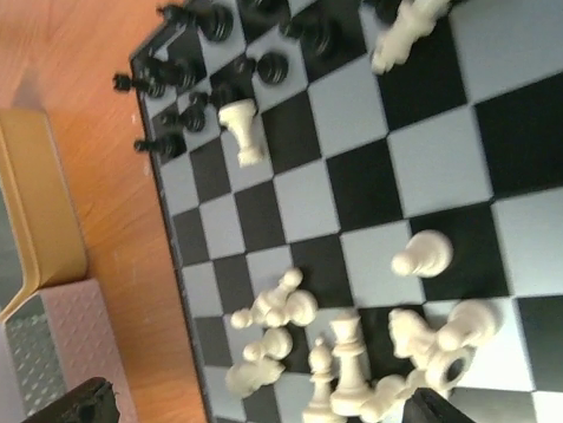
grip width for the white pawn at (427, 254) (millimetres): 15
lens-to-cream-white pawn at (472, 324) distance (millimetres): 152
